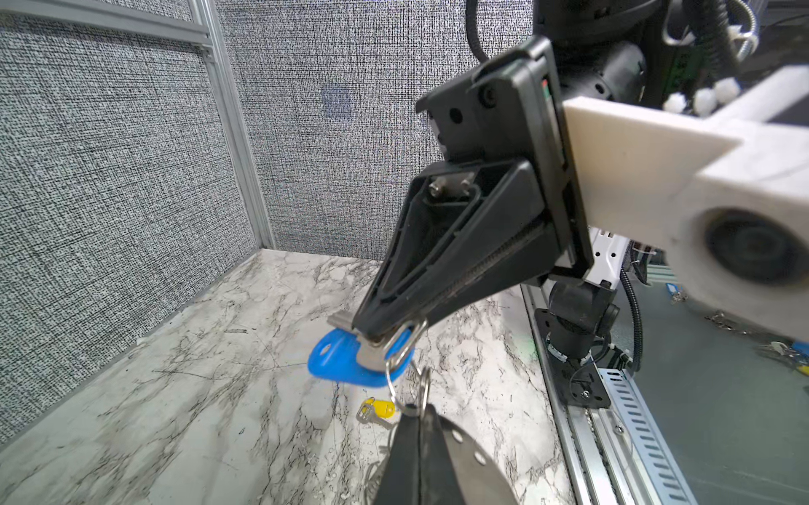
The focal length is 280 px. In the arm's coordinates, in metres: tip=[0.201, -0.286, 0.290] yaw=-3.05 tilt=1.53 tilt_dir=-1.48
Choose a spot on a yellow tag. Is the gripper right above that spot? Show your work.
Yellow tag: pixel (383, 407)
Where the gripper would land: below the image
Offset right in the image ≈ -0.042 m
Offset up in the image ≈ 0.203 m
Image right, in the arm's axes = (cos(yaw), sin(yaw)) = (cos(-3.05), sin(-3.05)) = (-0.996, -0.091)
Image up, in the arm's axes = (-sin(yaw), cos(yaw)) = (0.091, -0.996)
Move = offset right × image right + offset up × image up = -0.042 × (-0.996, -0.091) + 0.203 × (0.091, -0.996) = (0.060, -0.198) m
Goal = tip + move = (0.201, -0.286) + (0.060, -0.198) = (0.261, -0.484) m
Length of the move = √(0.060² + (-0.198)²) = 0.207 m
Lined up (within 0.02 m)? 0.207 ≥ 0.02, so no
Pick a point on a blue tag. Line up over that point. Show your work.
Blue tag: pixel (333, 358)
Where the gripper would land: below the image
Offset right in the image ≈ -0.029 m
Offset up in the image ≈ 0.018 m
Image right, in the arm's axes = (cos(yaw), sin(yaw)) = (cos(-3.05), sin(-3.05)) = (-0.996, -0.091)
Image up, in the arm's axes = (-sin(yaw), cos(yaw)) = (0.091, -0.996)
Move = offset right × image right + offset up × image up = -0.029 × (-0.996, -0.091) + 0.018 × (0.091, -0.996) = (0.031, -0.015) m
Goal = tip + move = (0.201, -0.286) + (0.031, -0.015) = (0.232, -0.301) m
Length of the move = √(0.031² + (-0.015)²) = 0.034 m
Lined up before the move (within 0.02 m)? 0.034 ≥ 0.02, so no
